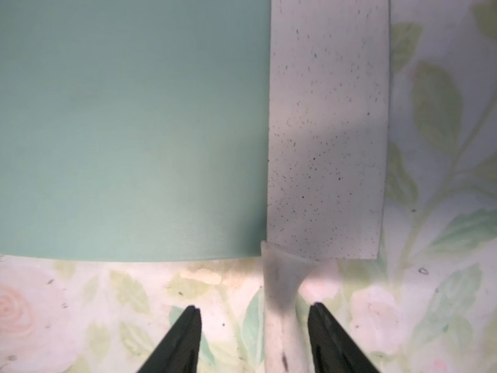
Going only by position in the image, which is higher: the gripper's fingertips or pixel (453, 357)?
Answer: the gripper's fingertips
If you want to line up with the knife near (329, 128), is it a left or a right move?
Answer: right
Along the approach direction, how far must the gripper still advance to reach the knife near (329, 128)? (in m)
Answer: 0.06 m
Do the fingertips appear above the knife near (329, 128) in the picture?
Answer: no
